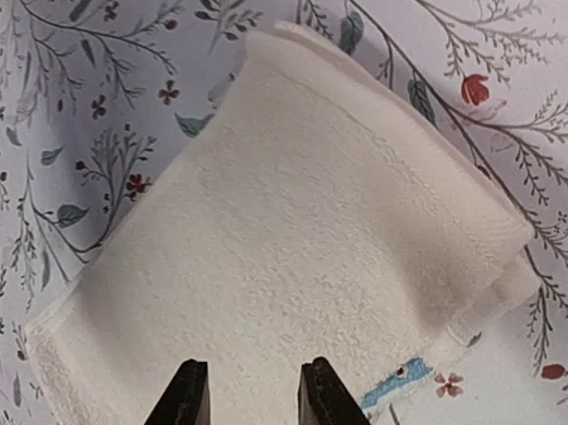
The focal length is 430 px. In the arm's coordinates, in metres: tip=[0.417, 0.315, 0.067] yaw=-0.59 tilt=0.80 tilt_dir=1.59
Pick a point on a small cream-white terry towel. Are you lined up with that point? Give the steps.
Small cream-white terry towel: at (317, 227)
Going straight down, the gripper lands at: (335, 327)
Offset right in the picture ~ -0.006 m
Offset up in the picture ~ 0.037 m
Picture right, in the arm's axes = (cos(yaw), sin(yaw)) = (cos(-0.59), sin(-0.59)) = (0.831, -0.556)
Picture up, in the arm's axes = (-sin(yaw), cos(yaw)) = (0.556, 0.831)
Move = offset right * picture right + offset up * picture up = -0.006 * (0.831, -0.556) + 0.037 * (0.556, 0.831) = (0.016, 0.034) m
New position = tip + move = (0.417, 0.315) + (0.016, 0.034) = (0.433, 0.349) m
Length of the move = sqrt(0.016**2 + 0.034**2) = 0.038 m
Lined up (within 0.02 m)? 0.038 >= 0.02, so no
